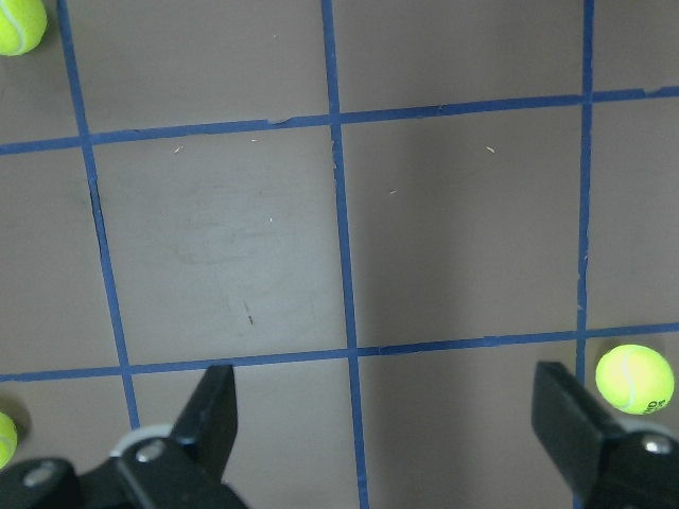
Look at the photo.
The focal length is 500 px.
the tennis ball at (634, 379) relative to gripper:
25 centimeters to the right, 14 centimeters down, 29 centimeters forward
